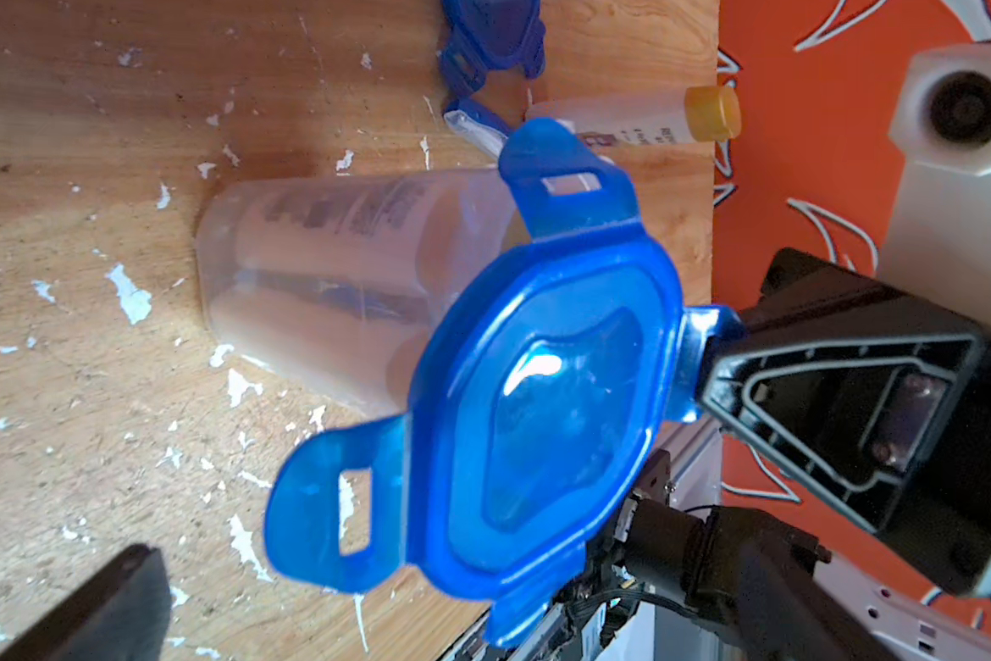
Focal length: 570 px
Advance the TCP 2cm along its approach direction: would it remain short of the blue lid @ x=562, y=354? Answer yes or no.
yes
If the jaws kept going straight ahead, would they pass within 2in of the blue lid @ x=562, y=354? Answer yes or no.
yes
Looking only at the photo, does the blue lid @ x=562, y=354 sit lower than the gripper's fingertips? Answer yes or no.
no
